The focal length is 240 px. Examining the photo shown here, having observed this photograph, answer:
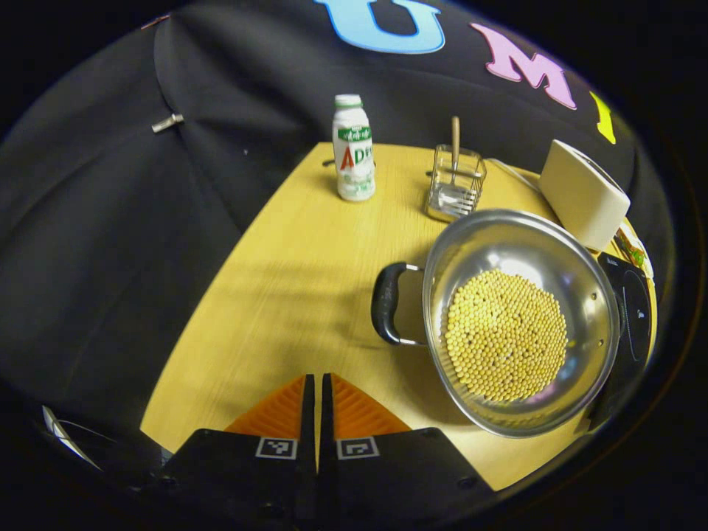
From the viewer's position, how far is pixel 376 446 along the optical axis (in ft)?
0.201

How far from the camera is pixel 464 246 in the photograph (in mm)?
242

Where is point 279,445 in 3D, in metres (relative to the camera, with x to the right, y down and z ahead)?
(-0.023, 0.073, 0.058)

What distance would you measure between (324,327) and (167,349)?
581mm

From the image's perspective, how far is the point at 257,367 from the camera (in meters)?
0.201

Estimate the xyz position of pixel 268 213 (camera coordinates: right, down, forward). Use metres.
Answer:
(-0.143, -0.101, 0.370)

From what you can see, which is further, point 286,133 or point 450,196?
point 286,133

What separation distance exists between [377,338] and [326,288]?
8.8cm

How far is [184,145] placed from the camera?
1.449 feet

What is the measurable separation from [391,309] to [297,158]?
0.630 metres

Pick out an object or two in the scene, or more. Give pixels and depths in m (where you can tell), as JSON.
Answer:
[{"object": "wire holder", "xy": [454, 184]}, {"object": "black induction cooktop", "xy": [633, 316]}, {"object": "white toaster", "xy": [583, 193]}, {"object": "wooden table", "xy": [288, 287], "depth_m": 0.268}, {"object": "steel pot", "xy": [583, 295]}, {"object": "white bottle", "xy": [353, 147], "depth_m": 0.295}]

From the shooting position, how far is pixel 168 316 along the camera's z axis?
482mm

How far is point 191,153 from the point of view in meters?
0.474

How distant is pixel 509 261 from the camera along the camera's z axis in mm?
261

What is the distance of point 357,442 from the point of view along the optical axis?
6.4 centimetres

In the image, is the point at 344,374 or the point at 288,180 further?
the point at 288,180

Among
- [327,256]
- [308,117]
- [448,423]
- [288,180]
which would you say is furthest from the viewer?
[308,117]

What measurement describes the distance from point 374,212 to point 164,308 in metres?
0.589
